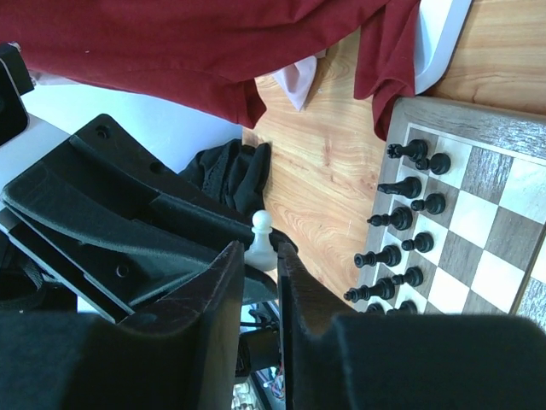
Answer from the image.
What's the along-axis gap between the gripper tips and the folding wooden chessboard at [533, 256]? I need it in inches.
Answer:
Roughly 1.2 inches.
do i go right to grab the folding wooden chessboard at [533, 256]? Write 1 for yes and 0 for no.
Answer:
1
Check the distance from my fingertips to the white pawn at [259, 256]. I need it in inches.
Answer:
Roughly 0.2 inches.
